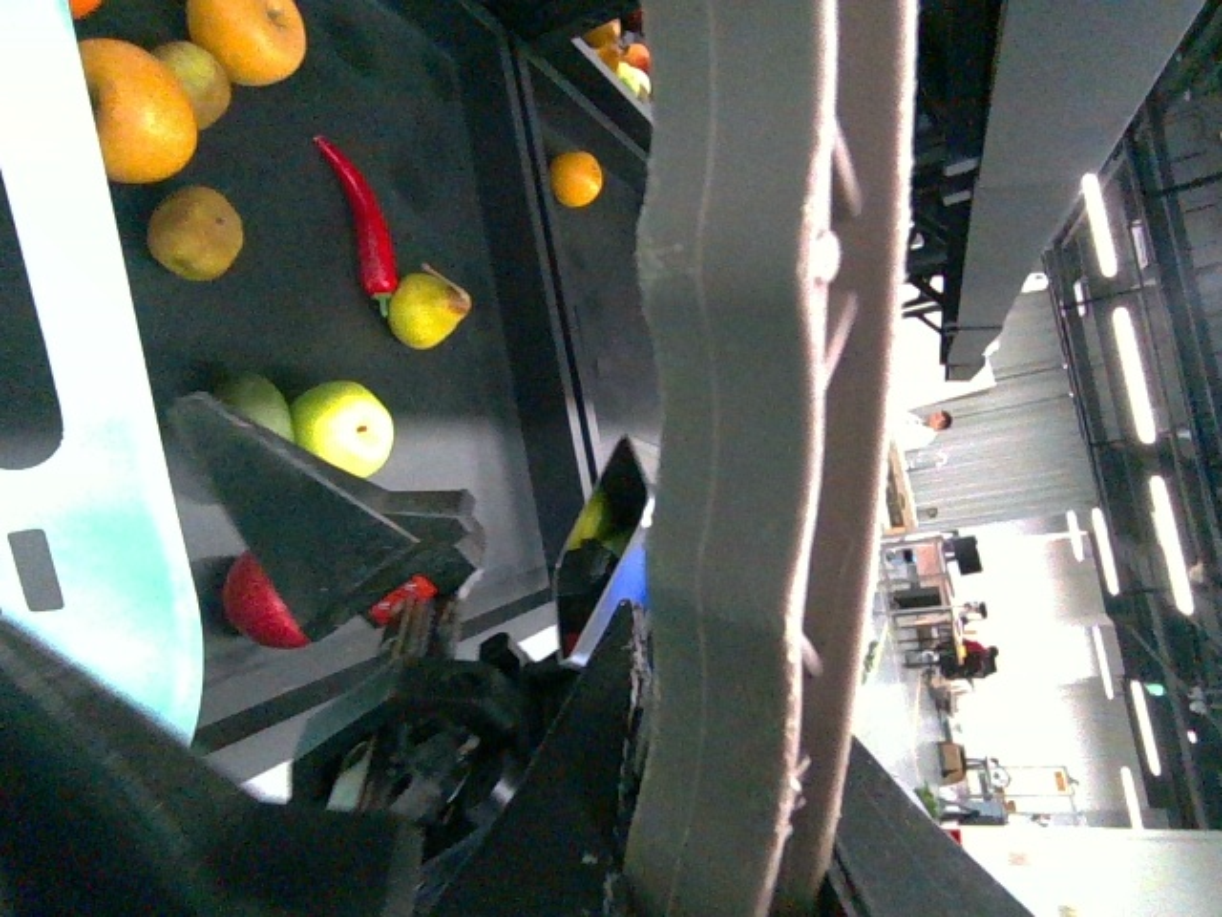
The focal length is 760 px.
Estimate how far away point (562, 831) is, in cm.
6.2
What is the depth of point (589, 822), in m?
0.063
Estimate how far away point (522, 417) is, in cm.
91.4
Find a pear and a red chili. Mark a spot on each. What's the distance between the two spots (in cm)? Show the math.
Pear: pixel (430, 308), depth ≈ 71.5 cm
Red chili: pixel (359, 201), depth ≈ 69.8 cm
Gap in the image plane ≈ 11.4 cm
Depth gap = 71.5 - 69.8 = 1.7 cm
Total distance = √(gap in the image plane² + depth gap²) = √(11.4² + 1.7²) = 11.5 cm
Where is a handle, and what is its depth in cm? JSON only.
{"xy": [755, 440], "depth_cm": 5.2}
